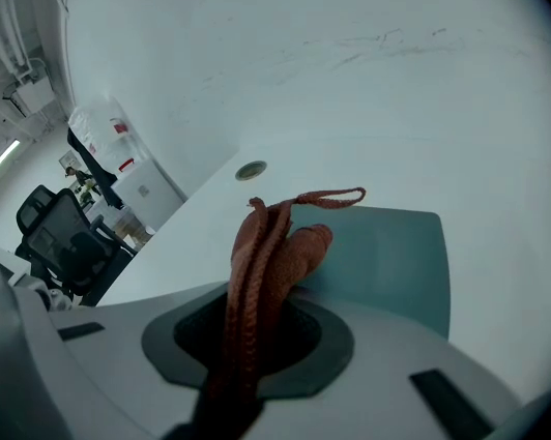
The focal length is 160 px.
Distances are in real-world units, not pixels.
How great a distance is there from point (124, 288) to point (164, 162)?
767mm

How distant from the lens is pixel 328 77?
19.6cm

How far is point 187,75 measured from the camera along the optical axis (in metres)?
0.267

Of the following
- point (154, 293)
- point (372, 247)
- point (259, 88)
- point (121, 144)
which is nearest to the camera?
point (372, 247)

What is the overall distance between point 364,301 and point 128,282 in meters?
0.320

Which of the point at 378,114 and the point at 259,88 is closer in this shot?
the point at 378,114

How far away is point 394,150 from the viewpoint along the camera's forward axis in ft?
0.654

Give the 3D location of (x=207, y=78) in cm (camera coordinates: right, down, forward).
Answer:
(-15.3, -33.7, 26.4)

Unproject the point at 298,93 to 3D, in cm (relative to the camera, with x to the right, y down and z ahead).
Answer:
(4.9, -23.1, 23.8)

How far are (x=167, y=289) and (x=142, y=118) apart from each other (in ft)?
2.582

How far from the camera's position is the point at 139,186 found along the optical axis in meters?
0.698

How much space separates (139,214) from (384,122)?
1137 millimetres

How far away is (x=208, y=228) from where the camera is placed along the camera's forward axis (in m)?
0.219

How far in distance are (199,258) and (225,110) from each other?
35.6cm

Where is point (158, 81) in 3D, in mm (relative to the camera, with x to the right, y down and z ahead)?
(-357, -437, 300)

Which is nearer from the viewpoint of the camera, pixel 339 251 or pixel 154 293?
pixel 339 251

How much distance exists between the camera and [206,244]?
19.7 cm

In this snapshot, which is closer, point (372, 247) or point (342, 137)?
point (372, 247)

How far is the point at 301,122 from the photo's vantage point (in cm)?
28.3

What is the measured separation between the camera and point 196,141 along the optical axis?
460 mm

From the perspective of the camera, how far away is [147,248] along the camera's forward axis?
23.1 centimetres

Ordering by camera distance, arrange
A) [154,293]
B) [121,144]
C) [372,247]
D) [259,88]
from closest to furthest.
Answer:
[372,247] < [154,293] < [259,88] < [121,144]

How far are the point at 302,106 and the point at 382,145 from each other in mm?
160
